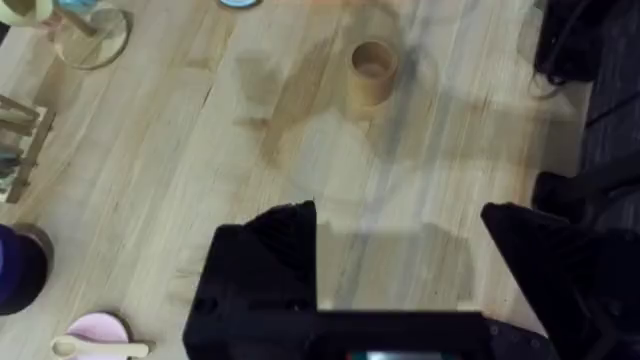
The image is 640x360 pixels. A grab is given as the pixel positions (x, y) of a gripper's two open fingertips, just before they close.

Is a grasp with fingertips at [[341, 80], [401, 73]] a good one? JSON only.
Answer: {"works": true}

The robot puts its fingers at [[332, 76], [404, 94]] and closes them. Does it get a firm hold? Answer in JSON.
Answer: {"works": true}

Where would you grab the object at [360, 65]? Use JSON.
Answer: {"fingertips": [[338, 69], [404, 76]]}

